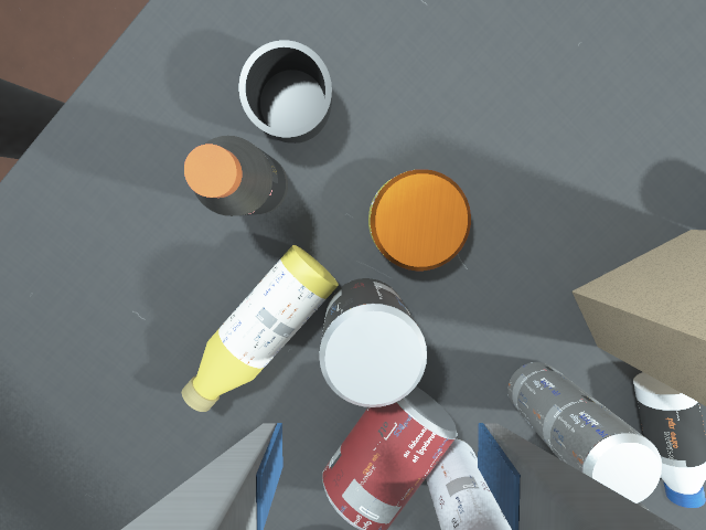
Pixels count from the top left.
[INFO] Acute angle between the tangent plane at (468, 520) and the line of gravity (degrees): 0 degrees
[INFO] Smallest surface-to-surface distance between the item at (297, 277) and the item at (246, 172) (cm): 3.5 cm
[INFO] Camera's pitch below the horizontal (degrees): 82 degrees
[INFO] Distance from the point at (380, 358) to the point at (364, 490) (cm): 13.2 cm
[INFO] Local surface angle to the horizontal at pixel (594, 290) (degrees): 90 degrees
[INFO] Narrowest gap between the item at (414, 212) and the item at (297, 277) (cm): 4.6 cm
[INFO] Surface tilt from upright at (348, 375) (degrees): 90 degrees
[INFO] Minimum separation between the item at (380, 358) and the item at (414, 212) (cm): 2.1 cm
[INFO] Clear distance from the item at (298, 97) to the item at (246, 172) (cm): 1.4 cm
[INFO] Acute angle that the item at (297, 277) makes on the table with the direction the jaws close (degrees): 48 degrees
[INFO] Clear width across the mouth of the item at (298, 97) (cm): 6.1 cm
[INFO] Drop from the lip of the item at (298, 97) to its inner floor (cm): 4.4 cm
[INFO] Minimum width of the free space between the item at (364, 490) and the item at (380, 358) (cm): 1.7 cm
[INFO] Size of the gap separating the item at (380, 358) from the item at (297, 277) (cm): 0.5 cm
